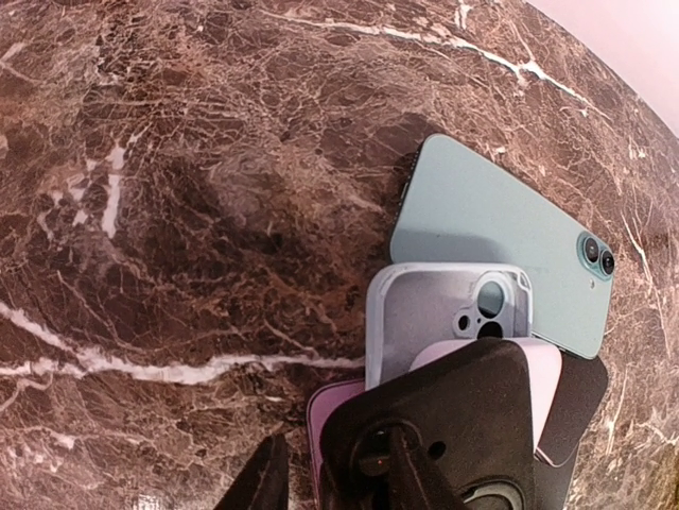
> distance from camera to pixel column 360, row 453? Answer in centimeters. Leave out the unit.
8.3
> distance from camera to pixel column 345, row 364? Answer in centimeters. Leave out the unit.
14.9
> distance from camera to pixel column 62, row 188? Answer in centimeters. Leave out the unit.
12.2
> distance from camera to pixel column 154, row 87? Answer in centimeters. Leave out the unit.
13.8
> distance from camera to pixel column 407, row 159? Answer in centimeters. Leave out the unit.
16.9
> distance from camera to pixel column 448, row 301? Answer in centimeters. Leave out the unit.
13.0
